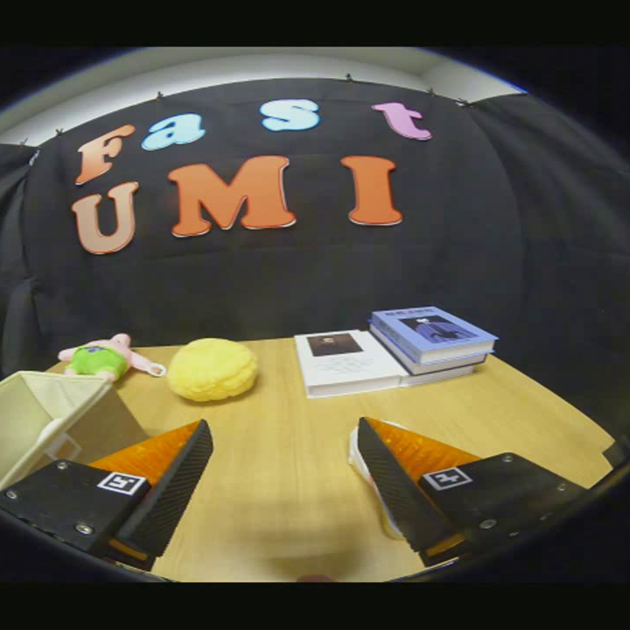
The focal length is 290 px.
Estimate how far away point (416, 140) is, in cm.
67.4
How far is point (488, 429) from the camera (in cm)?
30.1
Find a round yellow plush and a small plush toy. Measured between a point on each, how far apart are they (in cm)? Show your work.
Round yellow plush: pixel (211, 373), depth ≈ 42.5 cm
Small plush toy: pixel (102, 357), depth ≈ 48.8 cm
Difference in the image plane ≈ 25.0 cm
Depth difference = 48.8 − 42.5 = 6.3 cm
Distance = √(difference in the image plane² + depth difference²) = √(25.0² + 6.3²) = 25.8 cm
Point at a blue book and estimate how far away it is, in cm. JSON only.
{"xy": [429, 333], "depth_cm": 47.3}
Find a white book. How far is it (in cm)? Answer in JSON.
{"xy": [347, 364], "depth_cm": 51.5}
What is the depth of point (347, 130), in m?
0.677
